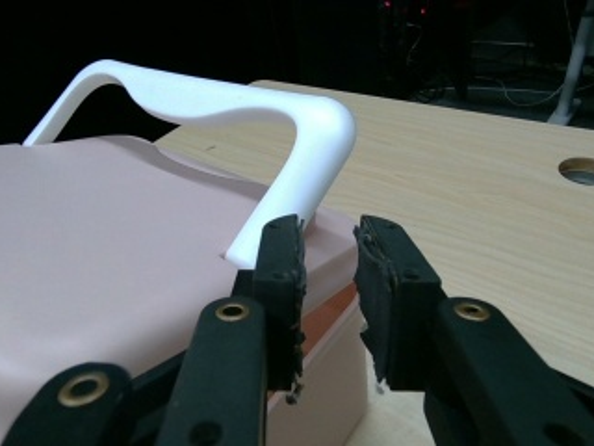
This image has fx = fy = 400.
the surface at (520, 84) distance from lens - 186cm.
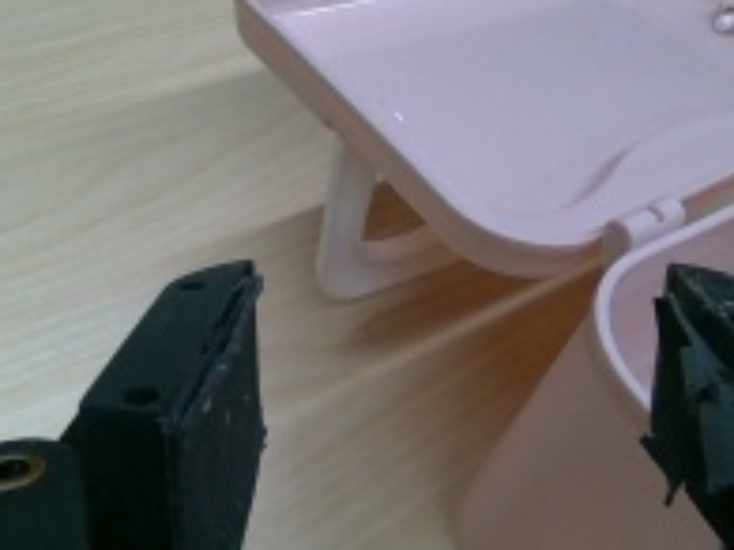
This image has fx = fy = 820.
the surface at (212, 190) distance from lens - 34cm.
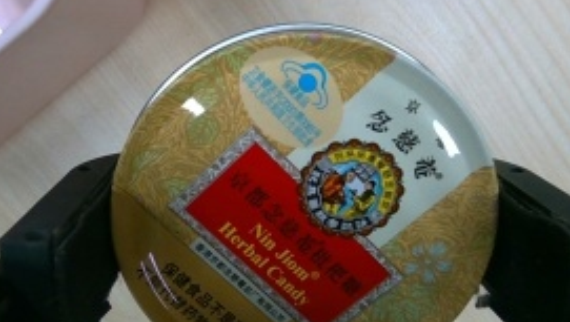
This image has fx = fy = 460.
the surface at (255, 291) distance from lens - 8cm.
